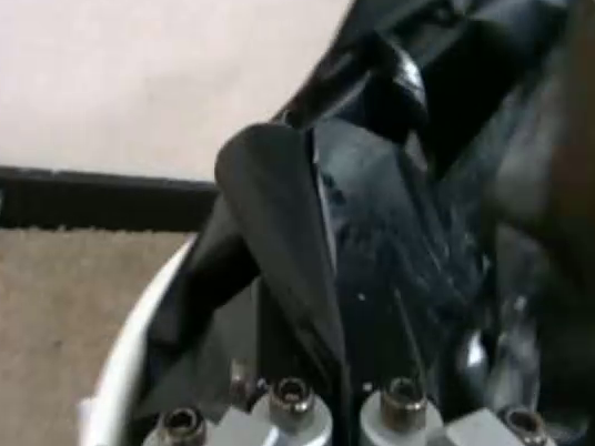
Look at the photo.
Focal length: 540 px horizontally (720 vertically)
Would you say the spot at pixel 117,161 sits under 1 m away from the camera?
yep
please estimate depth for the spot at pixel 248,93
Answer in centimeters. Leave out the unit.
53.6
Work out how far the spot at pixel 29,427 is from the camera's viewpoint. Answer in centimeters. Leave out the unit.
43.7
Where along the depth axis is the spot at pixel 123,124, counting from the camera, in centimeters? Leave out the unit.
52.3
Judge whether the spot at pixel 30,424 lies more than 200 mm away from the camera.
yep
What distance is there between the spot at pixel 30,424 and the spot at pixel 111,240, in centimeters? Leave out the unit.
17.7
